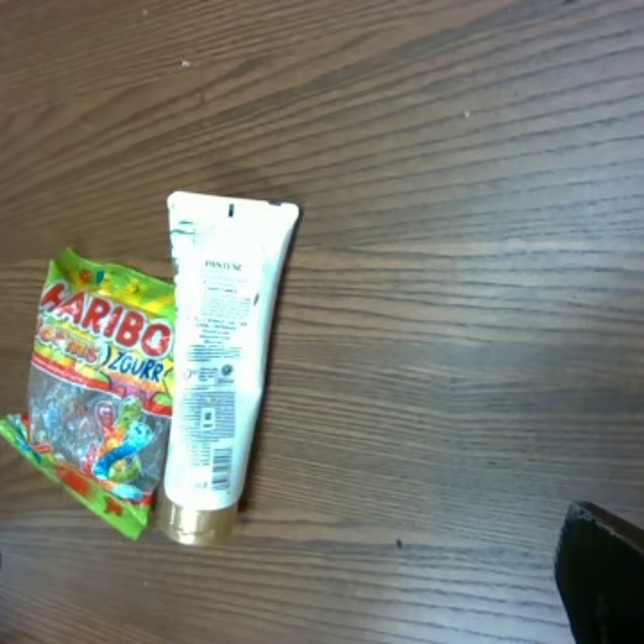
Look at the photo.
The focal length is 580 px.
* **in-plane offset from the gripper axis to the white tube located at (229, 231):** left by 2.8 cm, down by 2.5 cm
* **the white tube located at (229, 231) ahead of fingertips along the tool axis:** 26.3 cm
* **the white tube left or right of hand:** left
